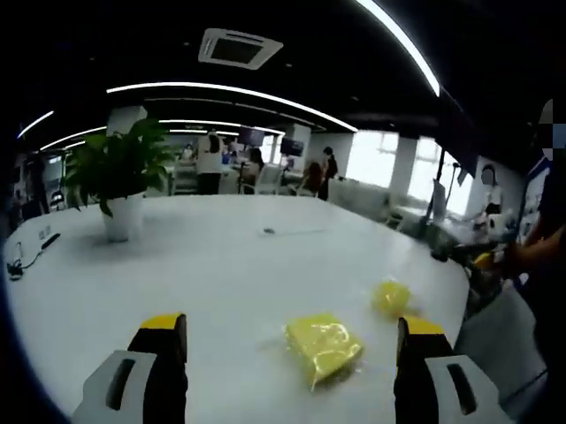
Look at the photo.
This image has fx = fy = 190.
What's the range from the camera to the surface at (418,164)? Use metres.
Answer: 3.687 m
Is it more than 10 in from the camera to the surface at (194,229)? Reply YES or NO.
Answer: YES
